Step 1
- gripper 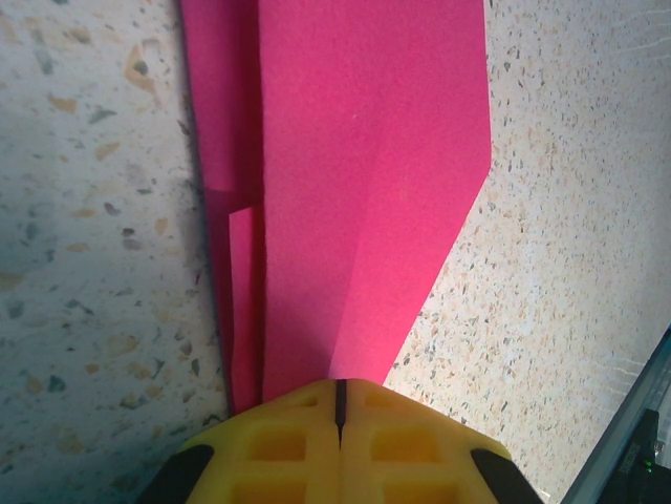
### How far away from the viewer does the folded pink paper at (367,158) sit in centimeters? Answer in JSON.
{"result_cm": 9.2}

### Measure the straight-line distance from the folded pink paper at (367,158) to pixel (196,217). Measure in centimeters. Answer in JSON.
{"result_cm": 4.1}

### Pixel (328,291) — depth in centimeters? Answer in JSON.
{"result_cm": 8.6}

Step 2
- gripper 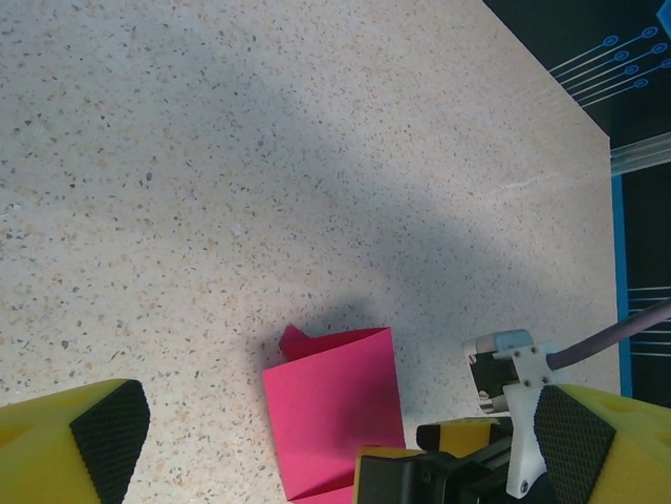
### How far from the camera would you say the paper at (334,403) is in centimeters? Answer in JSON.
{"result_cm": 27.3}

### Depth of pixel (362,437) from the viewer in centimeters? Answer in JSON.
{"result_cm": 28.6}

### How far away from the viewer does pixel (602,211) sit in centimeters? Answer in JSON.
{"result_cm": 67.8}

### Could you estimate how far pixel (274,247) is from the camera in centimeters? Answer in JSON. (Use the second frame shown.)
{"result_cm": 29.5}

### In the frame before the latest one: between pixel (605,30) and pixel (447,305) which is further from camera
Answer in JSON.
{"result": "pixel (605,30)"}

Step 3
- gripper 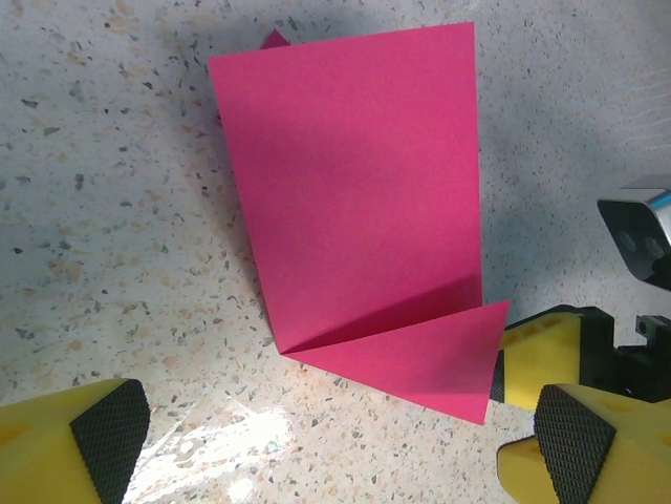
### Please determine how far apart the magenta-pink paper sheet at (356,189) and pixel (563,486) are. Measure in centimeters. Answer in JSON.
{"result_cm": 9.8}

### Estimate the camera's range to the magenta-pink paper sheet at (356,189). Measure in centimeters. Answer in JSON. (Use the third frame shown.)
{"result_cm": 14.0}

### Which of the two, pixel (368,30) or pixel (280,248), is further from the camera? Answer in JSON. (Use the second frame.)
{"result": "pixel (368,30)"}

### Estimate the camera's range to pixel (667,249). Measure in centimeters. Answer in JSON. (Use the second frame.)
{"result_cm": 69.2}

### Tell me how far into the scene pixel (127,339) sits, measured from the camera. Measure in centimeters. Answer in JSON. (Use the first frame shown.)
{"result_cm": 6.4}

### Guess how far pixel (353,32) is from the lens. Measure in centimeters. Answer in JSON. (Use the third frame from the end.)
{"result_cm": 8.5}

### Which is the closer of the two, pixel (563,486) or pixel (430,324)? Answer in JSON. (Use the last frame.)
{"result": "pixel (563,486)"}

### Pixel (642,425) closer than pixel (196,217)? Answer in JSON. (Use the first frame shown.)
{"result": false}

